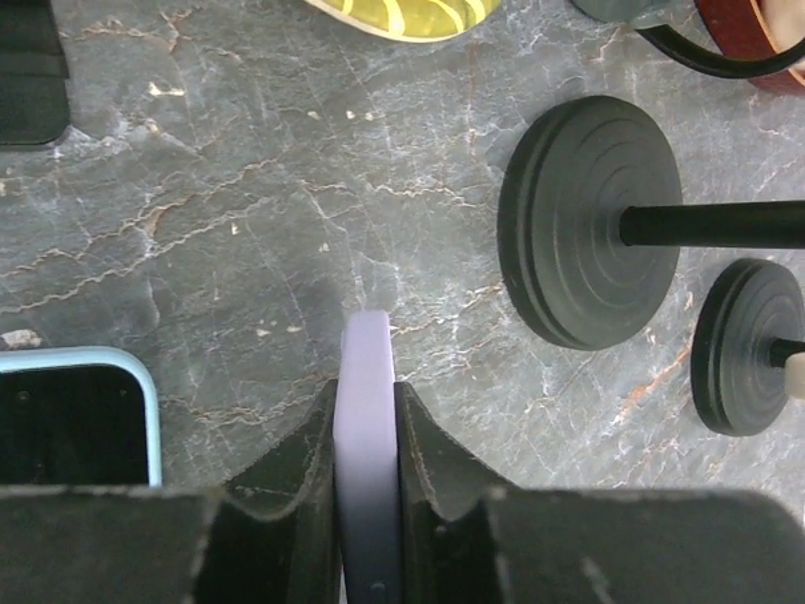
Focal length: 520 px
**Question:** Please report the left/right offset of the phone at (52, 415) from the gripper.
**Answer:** From here, 7.8cm to the left.

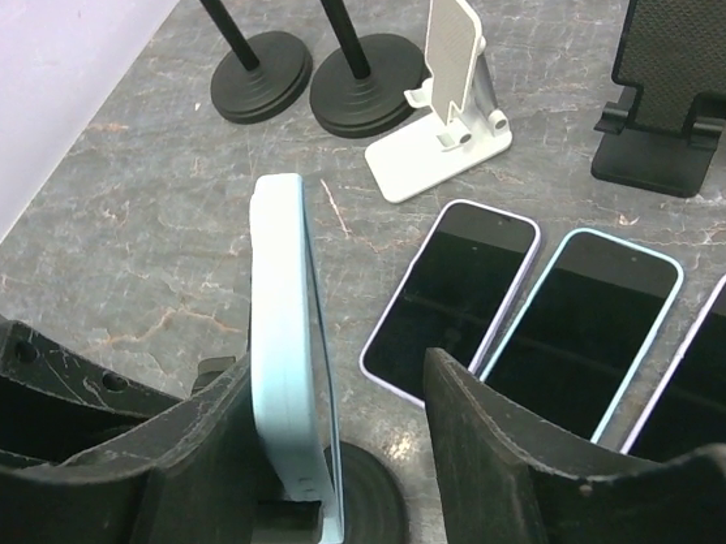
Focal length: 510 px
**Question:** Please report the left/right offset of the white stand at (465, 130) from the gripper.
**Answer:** From here, 8.3cm to the right.

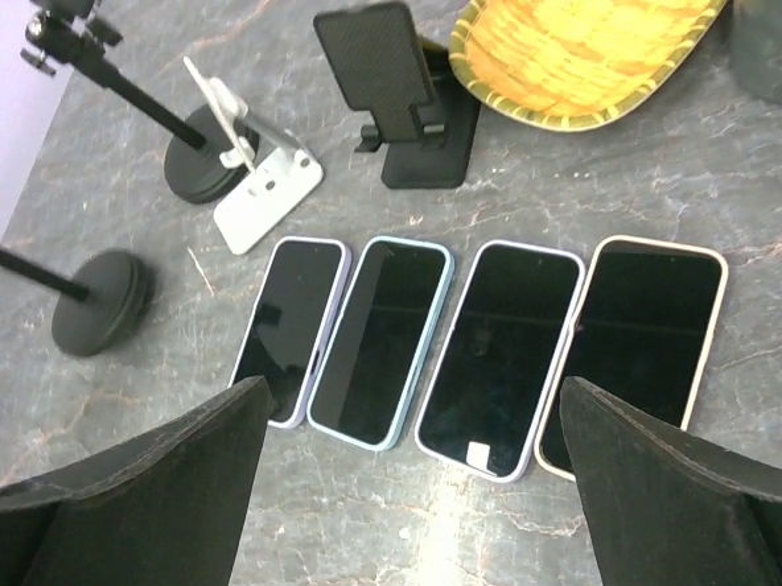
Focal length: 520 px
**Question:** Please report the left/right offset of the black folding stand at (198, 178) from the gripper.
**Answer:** From here, 21.0cm to the left.

